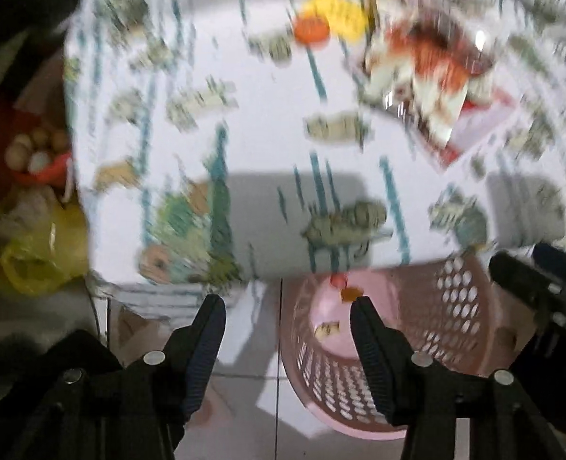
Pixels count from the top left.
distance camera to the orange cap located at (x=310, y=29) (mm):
194
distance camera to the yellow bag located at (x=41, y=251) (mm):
282
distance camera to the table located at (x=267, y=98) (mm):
192
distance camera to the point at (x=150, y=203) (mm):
176
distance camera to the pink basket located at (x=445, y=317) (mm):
357
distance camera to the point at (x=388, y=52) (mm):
173
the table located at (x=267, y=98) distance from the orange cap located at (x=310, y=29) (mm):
75
